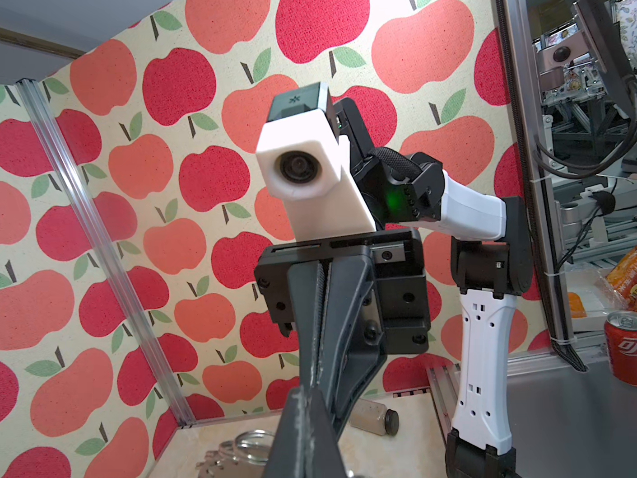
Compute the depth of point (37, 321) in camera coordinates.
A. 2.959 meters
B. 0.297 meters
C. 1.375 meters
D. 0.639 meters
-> D.
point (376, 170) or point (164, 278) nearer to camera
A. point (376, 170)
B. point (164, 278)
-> A.
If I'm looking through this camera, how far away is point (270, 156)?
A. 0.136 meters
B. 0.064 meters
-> A.
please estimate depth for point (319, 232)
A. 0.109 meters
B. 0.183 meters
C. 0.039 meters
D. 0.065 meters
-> B.
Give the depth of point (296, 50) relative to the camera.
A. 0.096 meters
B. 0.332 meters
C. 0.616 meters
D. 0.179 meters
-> C.
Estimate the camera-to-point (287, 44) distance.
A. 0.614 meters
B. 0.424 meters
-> A.
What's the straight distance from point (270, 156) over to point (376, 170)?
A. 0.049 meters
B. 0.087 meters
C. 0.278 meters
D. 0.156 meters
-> D.
